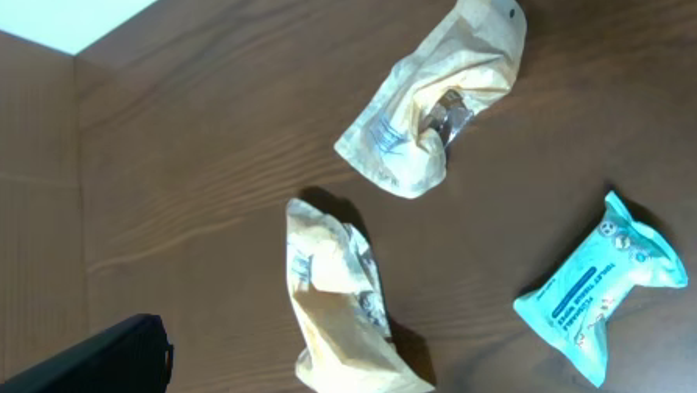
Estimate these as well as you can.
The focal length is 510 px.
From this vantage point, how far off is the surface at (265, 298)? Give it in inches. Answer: It's roughly 22.6 in from the lens.
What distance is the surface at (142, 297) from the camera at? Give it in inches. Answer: About 26.9 in.
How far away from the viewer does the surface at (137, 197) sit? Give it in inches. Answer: 28.0 in, roughly.
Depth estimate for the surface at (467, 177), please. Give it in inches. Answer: Somewhere near 18.1 in.
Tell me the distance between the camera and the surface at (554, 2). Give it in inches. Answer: Around 16.8 in.
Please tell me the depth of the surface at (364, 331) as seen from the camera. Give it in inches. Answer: Somewhere near 18.6 in.
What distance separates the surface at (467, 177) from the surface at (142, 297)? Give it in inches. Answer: About 17.9 in.
